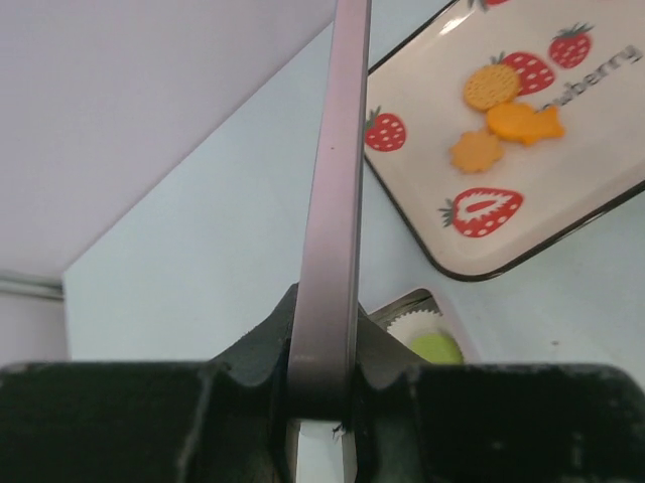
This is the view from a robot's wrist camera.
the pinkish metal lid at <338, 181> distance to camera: 9.6 centimeters
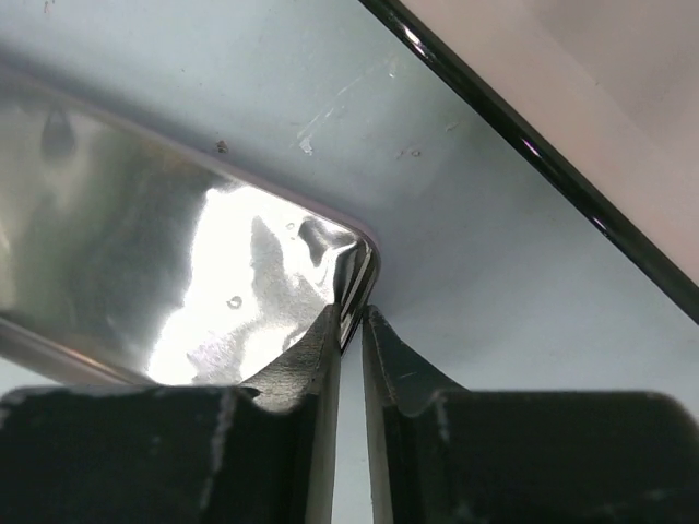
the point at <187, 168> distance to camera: 13.8 centimeters
